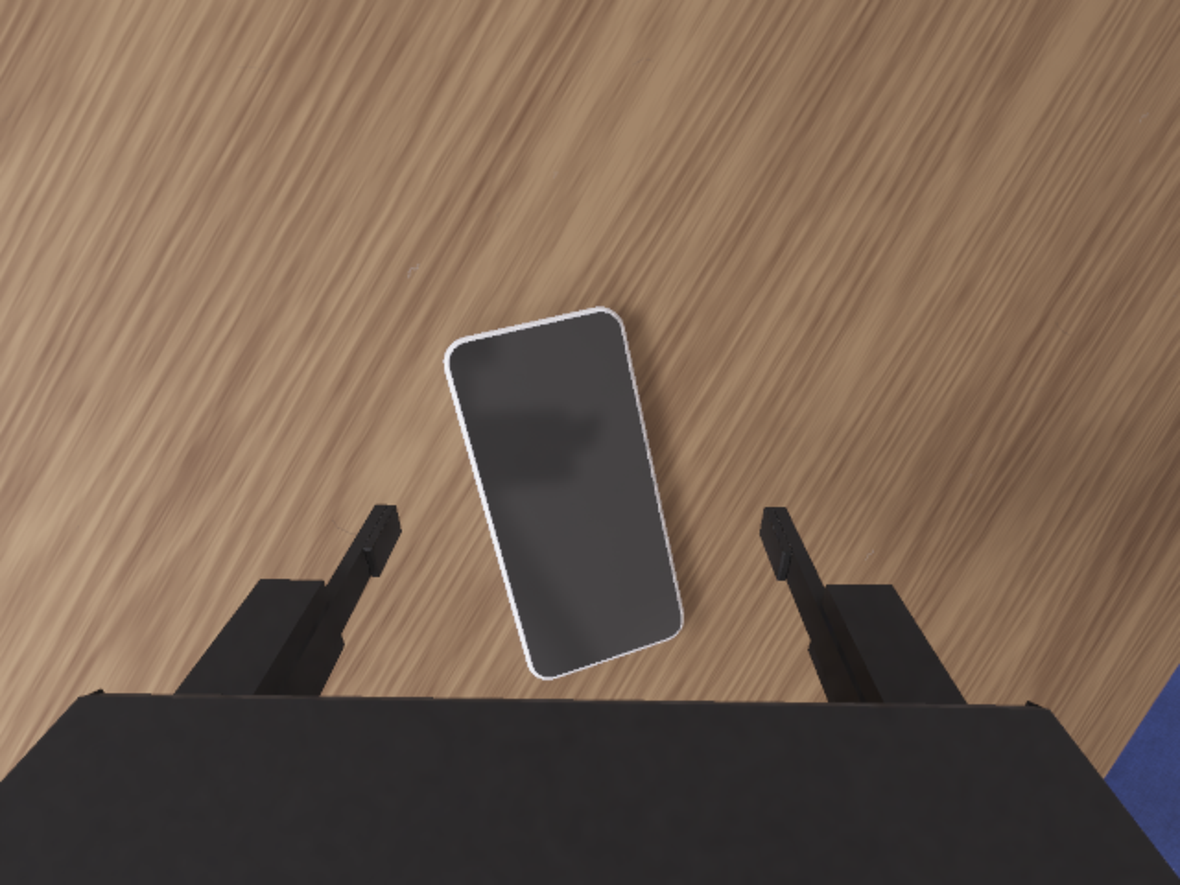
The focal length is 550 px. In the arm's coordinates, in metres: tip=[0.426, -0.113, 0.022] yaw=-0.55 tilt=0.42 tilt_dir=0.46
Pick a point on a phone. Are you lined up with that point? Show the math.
Phone: at (568, 487)
Spot straight below the gripper: (538, 454)
Error right in the picture ≈ 0.013 m
Error up in the picture ≈ -0.015 m
Picture right, in the arm's axes = (cos(yaw), sin(yaw)) = (cos(-0.55), sin(-0.55)) = (0.853, -0.523)
Picture up, in the arm's axes = (-sin(yaw), cos(yaw)) = (0.523, 0.853)
Move = error right · picture right + error up · picture up = 0.013 · (0.853, -0.523) + (-0.015) · (0.523, 0.853) = (0.003, -0.020) m
Goal = tip + move = (0.426, -0.113) + (0.003, -0.020) = (0.429, -0.133) m
Distance to move = √(0.003² + (-0.020)²) = 0.02022 m
Lined up (within 0.02 m)? 0.02022 ≥ 0.02, so no
